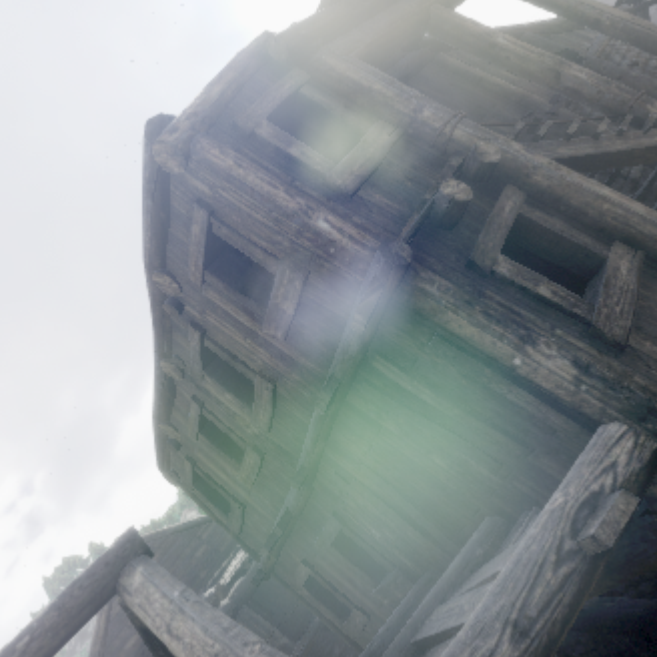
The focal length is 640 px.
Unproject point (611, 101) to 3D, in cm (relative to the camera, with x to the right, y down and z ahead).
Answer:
(369, -297, 787)

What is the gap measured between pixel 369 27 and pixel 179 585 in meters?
6.64

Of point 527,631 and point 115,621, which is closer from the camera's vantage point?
point 527,631

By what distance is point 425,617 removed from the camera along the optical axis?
5.96m

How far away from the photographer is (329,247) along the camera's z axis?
592 centimetres

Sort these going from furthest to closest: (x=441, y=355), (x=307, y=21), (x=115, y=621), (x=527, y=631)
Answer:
(x=115, y=621)
(x=307, y=21)
(x=441, y=355)
(x=527, y=631)

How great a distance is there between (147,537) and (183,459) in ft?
35.2

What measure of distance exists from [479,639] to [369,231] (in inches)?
136

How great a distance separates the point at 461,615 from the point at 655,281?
3.61m

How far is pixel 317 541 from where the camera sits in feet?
35.0

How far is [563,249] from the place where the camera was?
6.51 meters

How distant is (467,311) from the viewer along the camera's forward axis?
5587mm

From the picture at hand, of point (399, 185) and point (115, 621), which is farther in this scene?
point (115, 621)

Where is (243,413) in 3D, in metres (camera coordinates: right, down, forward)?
(-1.22, 1.14, 9.63)

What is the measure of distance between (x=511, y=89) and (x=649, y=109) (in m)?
3.93

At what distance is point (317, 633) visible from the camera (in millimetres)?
19167

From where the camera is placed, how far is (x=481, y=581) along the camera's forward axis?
5.30 m

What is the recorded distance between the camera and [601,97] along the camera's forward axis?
311 inches

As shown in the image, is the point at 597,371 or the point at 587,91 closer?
the point at 597,371

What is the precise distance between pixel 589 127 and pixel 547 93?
1.21 metres

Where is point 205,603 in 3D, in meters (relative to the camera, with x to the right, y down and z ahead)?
(-1.10, 2.38, 6.31)

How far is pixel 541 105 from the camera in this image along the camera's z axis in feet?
34.6

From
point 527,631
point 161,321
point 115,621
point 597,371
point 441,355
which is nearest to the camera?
point 527,631
